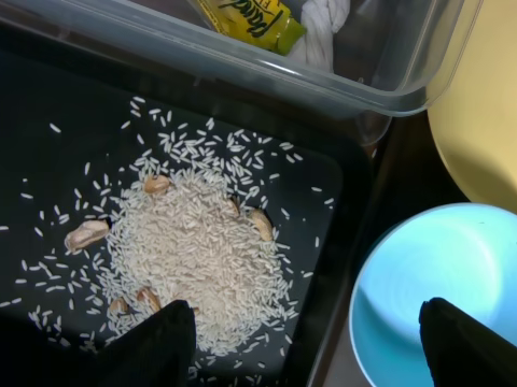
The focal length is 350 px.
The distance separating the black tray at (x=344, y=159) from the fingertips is 14 cm.
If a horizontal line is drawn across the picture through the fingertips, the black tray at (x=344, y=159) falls above it.
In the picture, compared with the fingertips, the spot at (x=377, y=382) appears lower.
